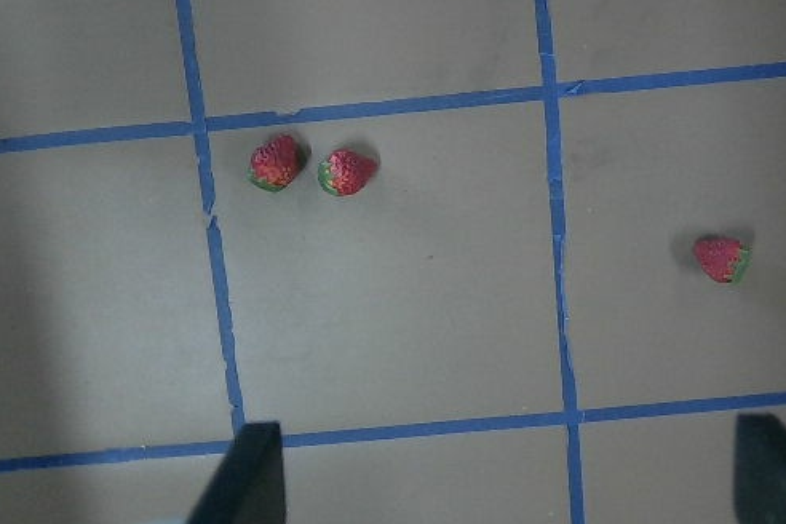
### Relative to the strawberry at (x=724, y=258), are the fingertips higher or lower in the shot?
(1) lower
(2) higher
1

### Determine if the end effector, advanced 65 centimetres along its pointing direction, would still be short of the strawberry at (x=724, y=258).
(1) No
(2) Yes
1

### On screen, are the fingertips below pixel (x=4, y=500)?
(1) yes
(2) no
2

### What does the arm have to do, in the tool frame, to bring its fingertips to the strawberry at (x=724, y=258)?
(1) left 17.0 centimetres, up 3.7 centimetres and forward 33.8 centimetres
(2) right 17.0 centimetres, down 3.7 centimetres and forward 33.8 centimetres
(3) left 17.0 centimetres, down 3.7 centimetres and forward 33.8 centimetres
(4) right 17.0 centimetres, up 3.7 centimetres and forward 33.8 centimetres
2

